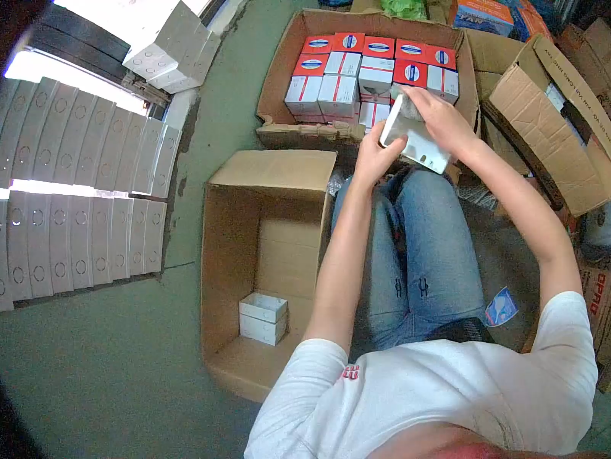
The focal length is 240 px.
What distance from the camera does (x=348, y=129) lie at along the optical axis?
1.927 ft

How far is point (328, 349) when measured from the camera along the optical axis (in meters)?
0.28

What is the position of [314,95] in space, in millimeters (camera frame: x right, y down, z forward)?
(21, -469, 727)

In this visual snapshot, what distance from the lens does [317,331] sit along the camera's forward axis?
32.6 cm

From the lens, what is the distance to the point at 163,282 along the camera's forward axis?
412mm

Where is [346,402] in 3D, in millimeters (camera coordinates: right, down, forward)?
(39, 188, 203)

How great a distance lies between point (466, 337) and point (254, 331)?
24.08 inches

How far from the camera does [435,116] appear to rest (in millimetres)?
284

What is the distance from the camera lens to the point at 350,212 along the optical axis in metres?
0.38

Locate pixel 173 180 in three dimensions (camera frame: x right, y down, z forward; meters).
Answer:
(-0.263, -0.096, 0.403)

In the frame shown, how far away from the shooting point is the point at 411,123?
379 mm

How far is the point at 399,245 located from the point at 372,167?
18.6 cm

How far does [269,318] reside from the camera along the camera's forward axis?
681 mm

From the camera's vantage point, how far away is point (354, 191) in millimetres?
384

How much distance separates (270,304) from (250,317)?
8.4cm

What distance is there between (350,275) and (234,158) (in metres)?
0.41

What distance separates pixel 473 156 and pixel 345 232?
9.42 inches
